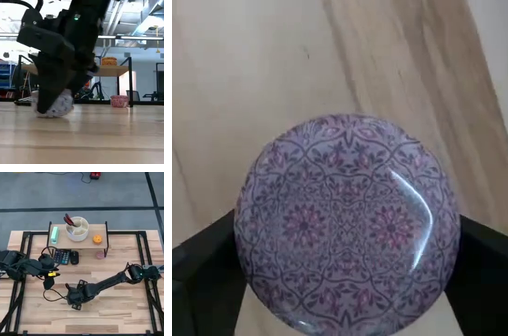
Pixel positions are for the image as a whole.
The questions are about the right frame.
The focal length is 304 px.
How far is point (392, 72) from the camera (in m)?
0.118
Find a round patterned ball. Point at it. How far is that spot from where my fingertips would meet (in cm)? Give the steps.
Where the fingertips would meet: pixel (343, 220), depth ~ 10.9 cm
Round patterned ball: pixel (347, 222), depth ~ 7.4 cm
Ahead = object depth - fingertip depth = 7.4 - 10.9 = -3.5 cm
Right of the fingertips ~ -0.3 cm
Down from the fingertips ~ -0.5 cm
Distance = sqrt(ahead**2 + right**2 + down**2) = sqrt((-3.5)**2 + (-0.3)**2 + (-0.5)**2) = 3.5 cm
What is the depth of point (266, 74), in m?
0.114
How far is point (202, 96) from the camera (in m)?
0.112
